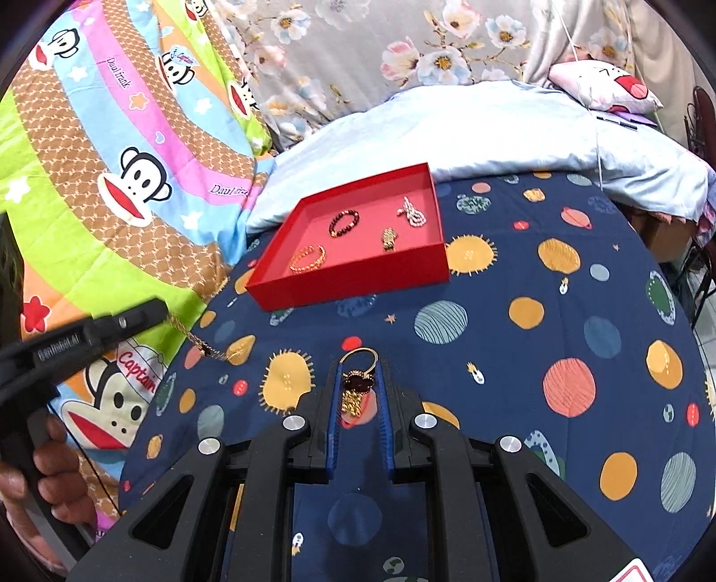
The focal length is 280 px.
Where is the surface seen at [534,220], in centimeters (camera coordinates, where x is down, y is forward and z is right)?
(-10.3, 29.2, 22.3)

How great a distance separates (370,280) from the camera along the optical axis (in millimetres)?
289

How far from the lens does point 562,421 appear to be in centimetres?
14.3

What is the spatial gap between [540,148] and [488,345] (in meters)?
0.406

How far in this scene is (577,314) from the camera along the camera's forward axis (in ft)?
0.626

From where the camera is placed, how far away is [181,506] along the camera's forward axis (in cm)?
4.6

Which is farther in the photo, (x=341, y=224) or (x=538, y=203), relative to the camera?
(x=341, y=224)

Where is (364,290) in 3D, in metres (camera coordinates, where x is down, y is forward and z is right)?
(-0.011, 0.302, 0.005)

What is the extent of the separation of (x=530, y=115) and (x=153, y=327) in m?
0.890

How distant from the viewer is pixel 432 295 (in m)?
0.271

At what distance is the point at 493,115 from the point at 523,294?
0.647m

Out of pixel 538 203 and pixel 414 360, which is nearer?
pixel 414 360

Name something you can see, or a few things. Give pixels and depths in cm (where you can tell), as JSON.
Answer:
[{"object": "dark bead bracelet", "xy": [345, 222]}, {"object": "thin gold chain", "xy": [201, 342]}, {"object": "bright monkey-print quilt", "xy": [112, 179]}, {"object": "dark red charm", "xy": [358, 380], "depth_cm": 12.9}, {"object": "red tray", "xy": [348, 284], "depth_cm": 29.7}, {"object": "gold bracelet", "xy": [308, 258]}]

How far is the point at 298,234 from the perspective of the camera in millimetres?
461

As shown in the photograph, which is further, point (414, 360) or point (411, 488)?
point (414, 360)

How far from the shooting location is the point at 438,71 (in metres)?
0.808

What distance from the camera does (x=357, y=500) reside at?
0.163m

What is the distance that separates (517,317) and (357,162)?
0.490 metres
